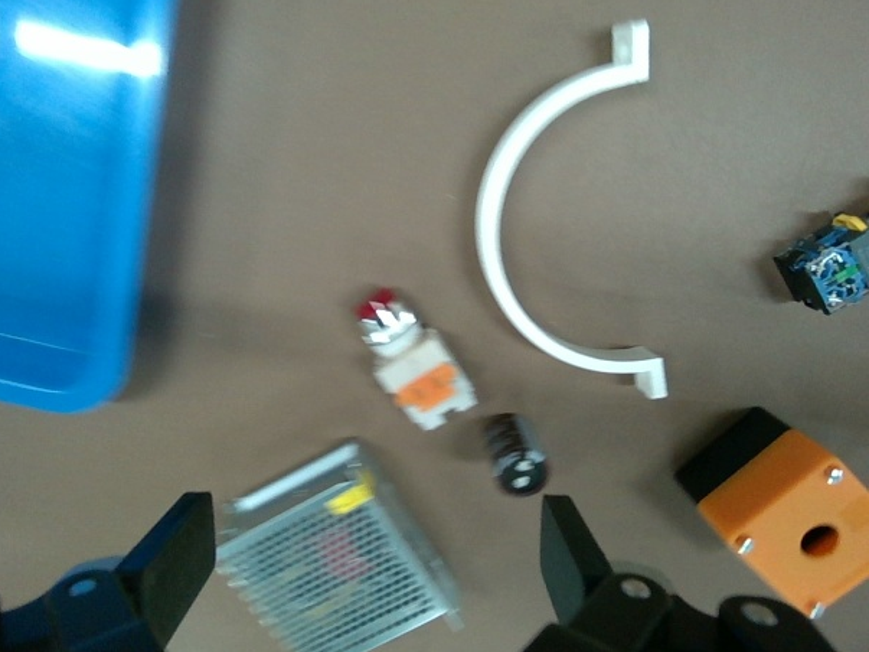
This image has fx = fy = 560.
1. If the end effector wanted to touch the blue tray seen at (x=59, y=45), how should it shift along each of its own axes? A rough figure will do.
Left 7 inches; up 7 inches; forward 5 inches
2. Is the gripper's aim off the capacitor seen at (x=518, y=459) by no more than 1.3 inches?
Nope
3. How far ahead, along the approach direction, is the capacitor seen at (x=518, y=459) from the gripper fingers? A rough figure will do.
About 5 inches
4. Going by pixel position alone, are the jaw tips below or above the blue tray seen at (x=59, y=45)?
Below
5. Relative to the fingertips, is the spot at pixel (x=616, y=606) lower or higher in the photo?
Lower
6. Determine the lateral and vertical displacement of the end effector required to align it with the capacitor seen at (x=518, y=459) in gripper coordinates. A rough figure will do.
Right 3 inches; down 1 inch
